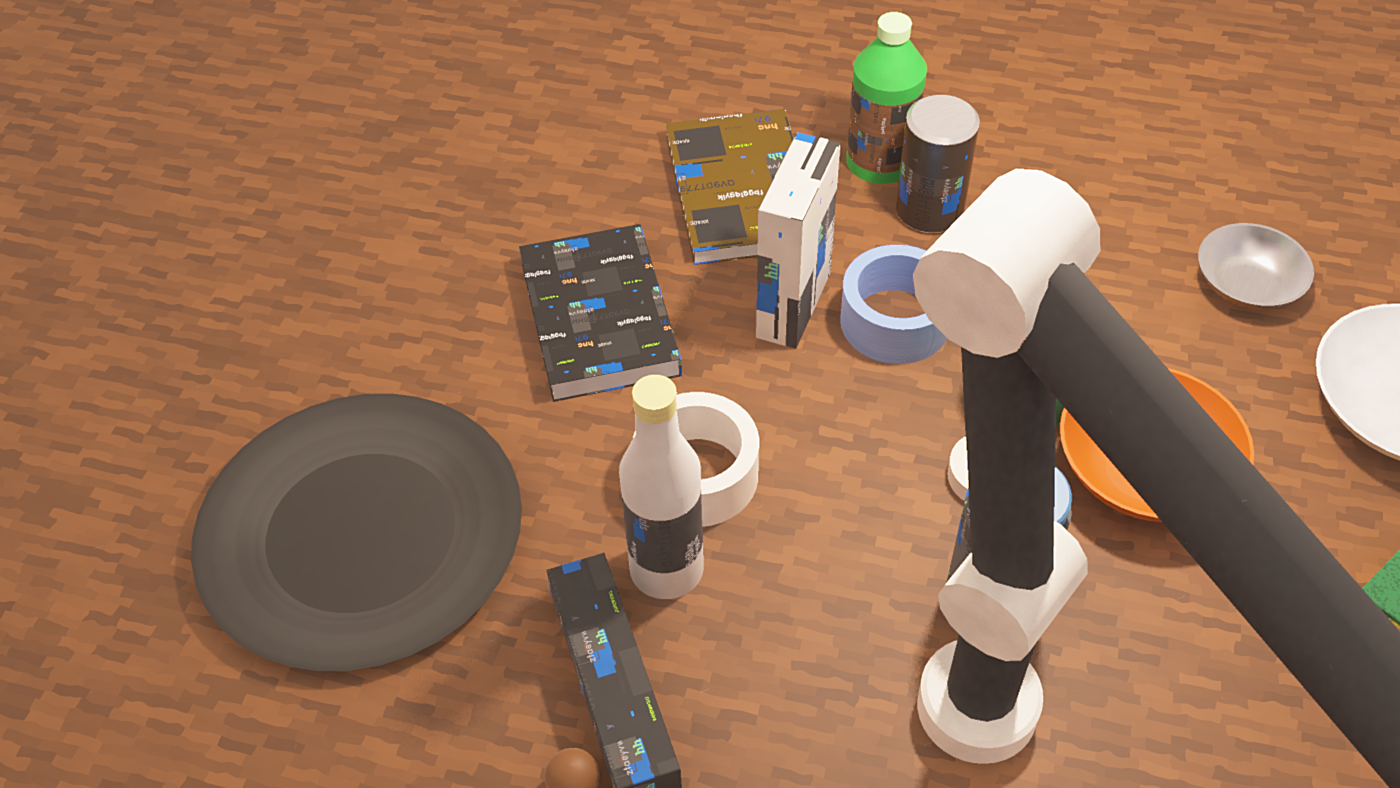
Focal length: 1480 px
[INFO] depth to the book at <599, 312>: 4 feet.
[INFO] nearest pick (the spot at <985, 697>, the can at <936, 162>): The spot at <985, 697>.
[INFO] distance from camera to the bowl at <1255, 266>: 5 feet.
